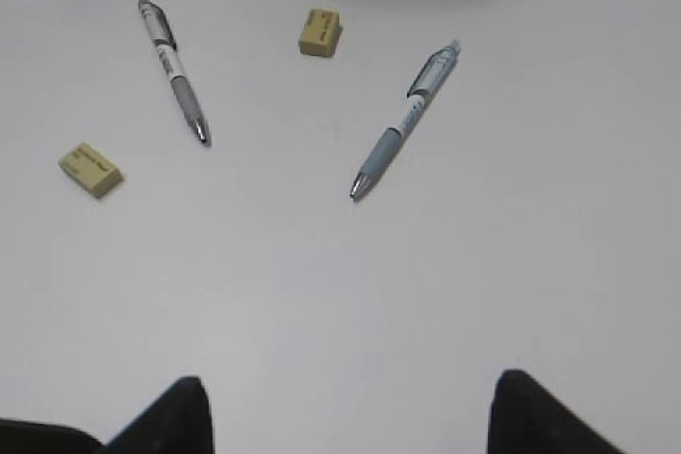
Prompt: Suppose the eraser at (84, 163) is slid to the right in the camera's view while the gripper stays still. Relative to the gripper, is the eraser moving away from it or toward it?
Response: toward it

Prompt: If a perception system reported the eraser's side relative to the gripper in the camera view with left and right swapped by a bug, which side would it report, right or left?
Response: right

